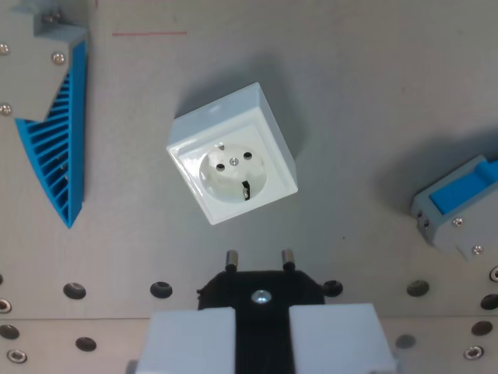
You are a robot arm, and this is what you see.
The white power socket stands fifty-one millimetres high.
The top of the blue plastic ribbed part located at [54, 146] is thirty-five millimetres above the work surface.
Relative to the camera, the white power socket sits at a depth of two hundred ninety-one millimetres.
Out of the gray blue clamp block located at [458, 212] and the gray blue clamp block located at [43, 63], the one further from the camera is the gray blue clamp block located at [458, 212].
